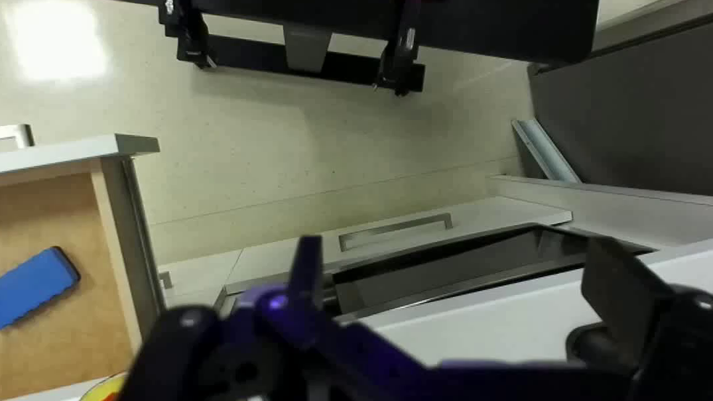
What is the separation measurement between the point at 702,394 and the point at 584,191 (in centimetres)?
93.8

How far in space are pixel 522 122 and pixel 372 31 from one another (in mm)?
1032

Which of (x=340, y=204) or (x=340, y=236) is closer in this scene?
(x=340, y=236)

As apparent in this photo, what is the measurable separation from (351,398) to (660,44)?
1043mm

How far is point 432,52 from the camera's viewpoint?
1.383 metres

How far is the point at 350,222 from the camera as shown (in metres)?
1.397

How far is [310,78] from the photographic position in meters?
1.355

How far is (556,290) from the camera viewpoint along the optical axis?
1.697 feet

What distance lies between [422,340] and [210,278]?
0.632 meters

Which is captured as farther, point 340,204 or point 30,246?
point 340,204

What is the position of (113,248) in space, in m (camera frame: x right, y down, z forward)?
(-0.265, 0.052, 0.534)

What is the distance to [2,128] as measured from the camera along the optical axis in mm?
571

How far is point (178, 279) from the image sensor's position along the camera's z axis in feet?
3.463

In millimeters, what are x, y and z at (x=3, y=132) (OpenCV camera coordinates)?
(-407, -78, 566)

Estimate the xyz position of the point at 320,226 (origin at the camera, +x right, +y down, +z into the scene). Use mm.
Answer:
(-104, 74, 1389)

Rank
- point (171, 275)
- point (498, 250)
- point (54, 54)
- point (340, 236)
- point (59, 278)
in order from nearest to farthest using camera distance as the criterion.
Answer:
1. point (59, 278)
2. point (498, 250)
3. point (340, 236)
4. point (171, 275)
5. point (54, 54)

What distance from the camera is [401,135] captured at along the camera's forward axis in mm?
1394

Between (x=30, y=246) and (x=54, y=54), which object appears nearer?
(x=30, y=246)

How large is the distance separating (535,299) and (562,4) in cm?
30.4

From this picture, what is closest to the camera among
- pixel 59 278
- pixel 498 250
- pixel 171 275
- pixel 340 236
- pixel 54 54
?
pixel 59 278

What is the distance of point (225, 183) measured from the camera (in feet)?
4.440

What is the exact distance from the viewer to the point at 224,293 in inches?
35.18

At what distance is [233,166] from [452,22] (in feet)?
3.210
